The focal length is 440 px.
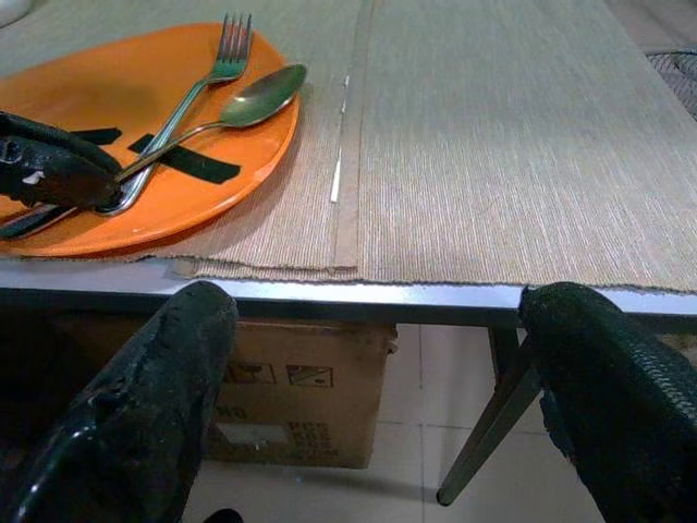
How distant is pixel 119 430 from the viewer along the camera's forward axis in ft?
0.192

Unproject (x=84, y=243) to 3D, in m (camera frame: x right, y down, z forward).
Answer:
(-0.121, -0.008, 0.207)

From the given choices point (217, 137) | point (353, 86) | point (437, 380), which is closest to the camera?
point (217, 137)

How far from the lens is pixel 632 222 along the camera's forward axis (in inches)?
8.90

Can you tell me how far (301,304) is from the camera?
206 millimetres

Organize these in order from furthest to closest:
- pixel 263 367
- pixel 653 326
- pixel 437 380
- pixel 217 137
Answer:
pixel 437 380 → pixel 263 367 → pixel 217 137 → pixel 653 326

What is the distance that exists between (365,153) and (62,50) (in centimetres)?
28.6

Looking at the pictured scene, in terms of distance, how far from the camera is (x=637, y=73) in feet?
1.037

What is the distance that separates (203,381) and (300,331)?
349 mm

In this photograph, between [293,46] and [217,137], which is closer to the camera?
[217,137]

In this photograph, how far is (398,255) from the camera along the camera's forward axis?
21.7cm

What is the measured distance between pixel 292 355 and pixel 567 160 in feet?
1.048

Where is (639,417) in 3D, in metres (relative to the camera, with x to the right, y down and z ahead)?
(0.042, 0.022, 0.063)

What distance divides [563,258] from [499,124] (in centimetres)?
11.0

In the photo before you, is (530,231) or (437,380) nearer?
(530,231)

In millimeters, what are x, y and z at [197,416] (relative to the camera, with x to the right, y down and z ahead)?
(-26, 28, 79)

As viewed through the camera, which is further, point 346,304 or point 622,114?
point 622,114

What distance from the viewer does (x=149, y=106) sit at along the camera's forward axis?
0.297 meters

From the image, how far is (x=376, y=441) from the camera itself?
0.830 m

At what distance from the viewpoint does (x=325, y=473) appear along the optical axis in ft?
2.670

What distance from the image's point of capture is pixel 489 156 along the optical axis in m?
0.262

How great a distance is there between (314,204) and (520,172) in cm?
11.8

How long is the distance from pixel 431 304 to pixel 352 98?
6.73 inches
